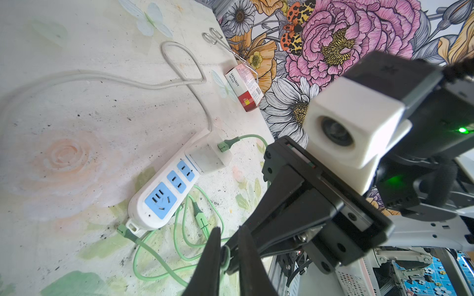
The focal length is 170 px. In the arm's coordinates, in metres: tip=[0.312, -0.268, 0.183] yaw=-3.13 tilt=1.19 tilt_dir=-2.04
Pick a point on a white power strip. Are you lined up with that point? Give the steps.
White power strip: at (153, 205)
Going straight down, the gripper lands at: (119, 239)
Gap right in the image ~ 0.020 m
Gap up in the image ~ 0.037 m
Image right, in the arm's axes = (cos(yaw), sin(yaw)) = (cos(-3.13), sin(-3.13)) = (-1.000, -0.012)
Image up, in the arm's axes = (-sin(yaw), cos(yaw)) = (0.012, -1.000)
Move = gap right * image right + gap up * image up = 0.020 * (-1.000, -0.012) + 0.037 * (0.012, -1.000) = (-0.020, -0.037) m
Goal = tip + move = (0.312, -0.268) + (-0.020, -0.037) = (0.292, -0.305) m
Distance to move = sqrt((-0.020)**2 + (-0.037)**2) = 0.042 m
Lined up (within 0.02 m)? 0.042 >= 0.02, so no
